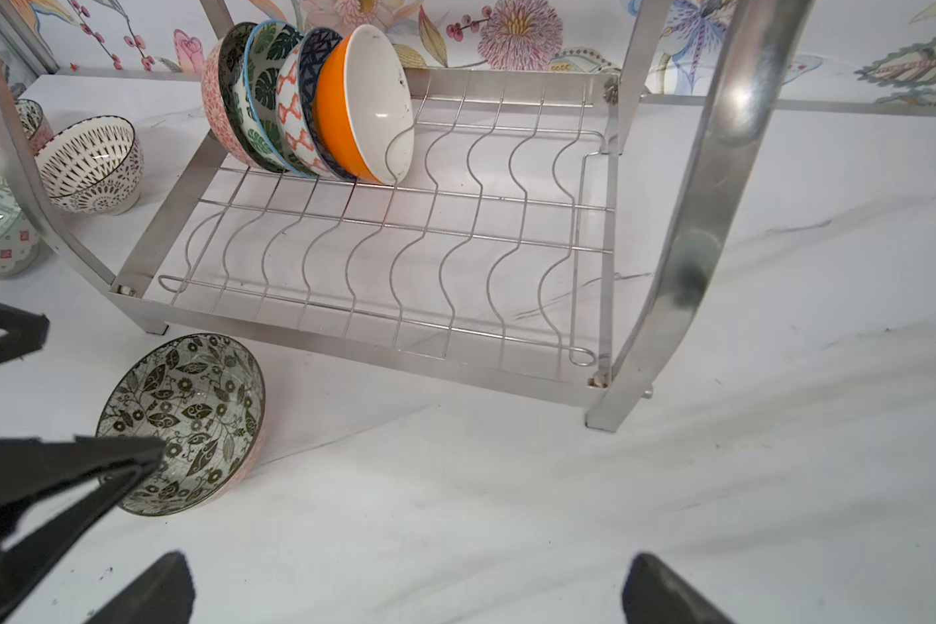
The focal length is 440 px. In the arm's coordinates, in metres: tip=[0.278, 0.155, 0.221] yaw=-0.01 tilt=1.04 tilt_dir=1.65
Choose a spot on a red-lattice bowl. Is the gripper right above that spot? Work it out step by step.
Red-lattice bowl: pixel (292, 110)
Going straight down, the gripper lands at: (447, 606)
Offset right in the image: about -0.097 m
Offset up in the image: about 0.310 m
Image right, in the arm's axes = (cos(yaw), sin(yaw)) = (cos(-0.01), sin(-0.01)) = (1.000, -0.010)
Image up, in the arm's axes = (-sin(yaw), cos(yaw)) = (0.010, 1.000)
Move = offset right * image right + offset up * image up = -0.097 * (1.000, -0.010) + 0.310 * (0.010, 1.000) = (-0.094, 0.311) m
Target = tip + move = (0.278, 0.155) + (-0.094, 0.311) = (0.184, 0.466) m
Distance to move = sqrt((-0.094)^2 + 0.311^2) = 0.325 m
Lined up (within 0.02 m)? 0.325 >= 0.02, so no
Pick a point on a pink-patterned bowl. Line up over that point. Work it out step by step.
Pink-patterned bowl: pixel (218, 114)
Going straight down, the gripper lands at: (447, 606)
Offset right in the image: about -0.164 m
Offset up in the image: about 0.326 m
Image right, in the arm's axes = (cos(yaw), sin(yaw)) = (cos(-0.01), sin(-0.01)) = (1.000, -0.010)
Image up, in the arm's axes = (-sin(yaw), cos(yaw)) = (0.010, 1.000)
Move = offset right * image right + offset up * image up = -0.164 * (1.000, -0.010) + 0.326 * (0.010, 1.000) = (-0.161, 0.328) m
Target = tip + move = (0.278, 0.155) + (-0.161, 0.328) = (0.117, 0.483) m
Distance to move = sqrt((-0.161)^2 + 0.328^2) = 0.365 m
Lined up to begin with (within 0.02 m)? 0.365 >= 0.02, so no
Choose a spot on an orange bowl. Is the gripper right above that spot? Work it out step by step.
Orange bowl: pixel (376, 107)
Going straight down, the gripper lands at: (447, 606)
Offset right in the image: about -0.040 m
Offset up in the image: about 0.365 m
Image right, in the arm's axes = (cos(yaw), sin(yaw)) = (cos(-0.01), sin(-0.01)) = (1.000, -0.010)
Image up, in the arm's axes = (-sin(yaw), cos(yaw)) = (0.010, 1.000)
Move = offset right * image right + offset up * image up = -0.040 * (1.000, -0.010) + 0.365 * (0.010, 1.000) = (-0.036, 0.365) m
Target = tip + move = (0.278, 0.155) + (-0.036, 0.365) = (0.242, 0.520) m
Distance to move = sqrt((-0.036)^2 + 0.365^2) = 0.367 m
Lined up (within 0.02 m)? 0.367 >= 0.02, so no
